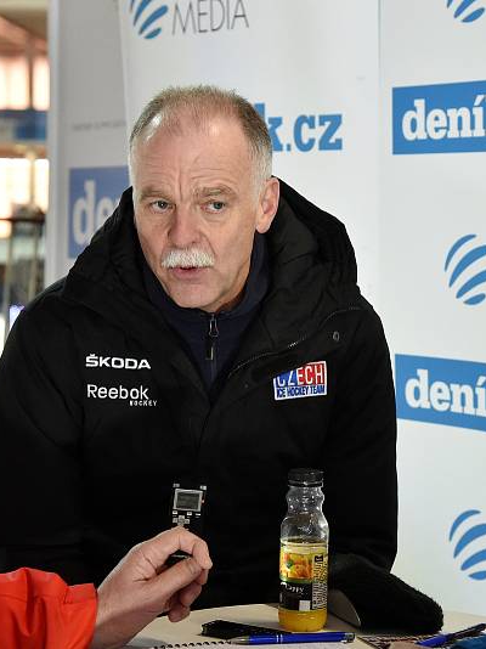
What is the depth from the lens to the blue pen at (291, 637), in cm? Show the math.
Edges: (229, 640), (355, 636)
True size parallel to the image plane ~ 17.4 cm
Apparent size = sqrt((355 - 229)**2 + (640 - 636)**2) = 126 px
Focal length ~ 1260 px
Distance = focal length * true size / apparent size = 1260 * 17.4 / 126 = 174.0 cm
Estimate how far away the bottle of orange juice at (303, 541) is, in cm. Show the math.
Edges: (305, 468), (301, 632)
True size parallel to the image plane ~ 23.7 cm
Apparent size = sqrt((305 - 301)**2 + (632 - 468)**2) = 164 px
Distance = focal length * true size / apparent size = 1260 * 23.7 / 164 = 182.1 cm
